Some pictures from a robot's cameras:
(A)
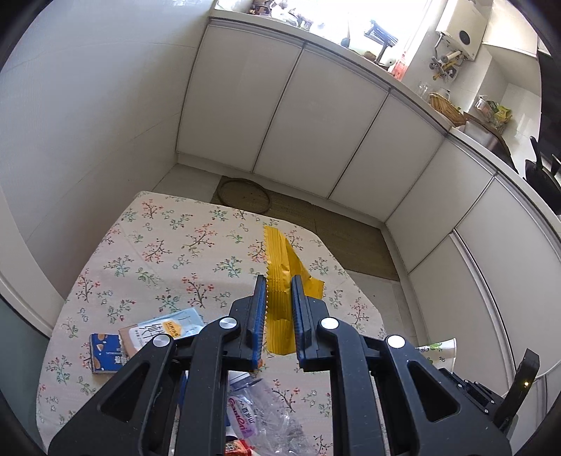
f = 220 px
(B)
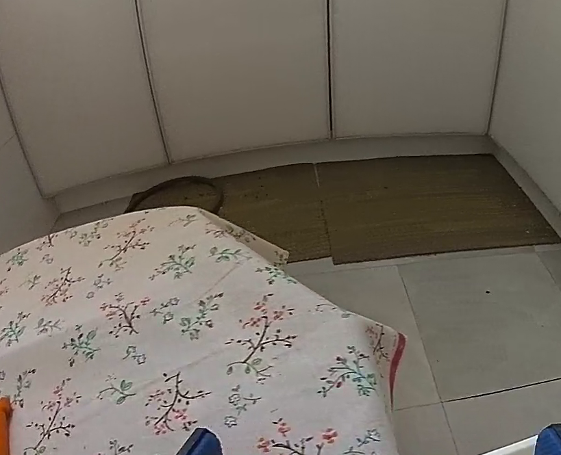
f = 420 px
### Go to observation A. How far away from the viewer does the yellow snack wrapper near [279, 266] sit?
Depth: 4.7 in.

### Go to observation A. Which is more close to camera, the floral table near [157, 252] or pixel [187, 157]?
The floral table near [157, 252] is nearer.

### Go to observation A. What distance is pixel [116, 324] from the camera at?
It's 8.9 in away.

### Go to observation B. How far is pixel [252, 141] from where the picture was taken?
Its depth is about 40.1 in.

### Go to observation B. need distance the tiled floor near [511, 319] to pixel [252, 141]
It comes to 27.7 in.

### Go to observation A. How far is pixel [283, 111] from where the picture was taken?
Roughly 31.3 in from the viewpoint.

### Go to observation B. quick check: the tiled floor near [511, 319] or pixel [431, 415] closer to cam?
Pixel [431, 415] is closest.

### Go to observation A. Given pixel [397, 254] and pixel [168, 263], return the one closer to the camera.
Pixel [168, 263] is closer.

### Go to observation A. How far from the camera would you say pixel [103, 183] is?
It's about 16.8 in away.

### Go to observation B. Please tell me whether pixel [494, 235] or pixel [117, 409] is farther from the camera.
Pixel [494, 235] is the farther one.

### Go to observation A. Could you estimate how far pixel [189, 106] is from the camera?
That's 30.2 in.

